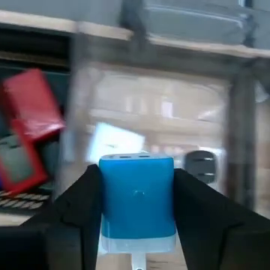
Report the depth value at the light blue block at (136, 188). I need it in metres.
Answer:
Approximately 0.100 metres.
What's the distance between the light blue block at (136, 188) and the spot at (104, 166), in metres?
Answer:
Approximately 0.016 metres.
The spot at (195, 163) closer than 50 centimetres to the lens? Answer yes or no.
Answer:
Yes.
